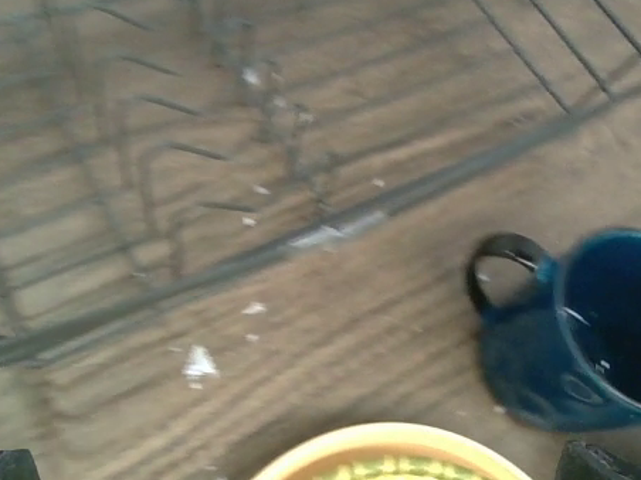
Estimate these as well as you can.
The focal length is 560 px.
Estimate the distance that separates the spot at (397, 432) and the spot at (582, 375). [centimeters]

Looks like 8.5 cm.

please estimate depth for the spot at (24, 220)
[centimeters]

The spot at (24, 220) sits about 29.6 cm away.

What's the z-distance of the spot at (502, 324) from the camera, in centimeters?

The spot at (502, 324) sits about 28.8 cm away.

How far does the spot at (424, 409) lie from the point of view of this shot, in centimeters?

Its depth is about 29.7 cm.

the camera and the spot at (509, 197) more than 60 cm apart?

no

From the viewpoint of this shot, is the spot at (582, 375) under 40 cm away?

yes

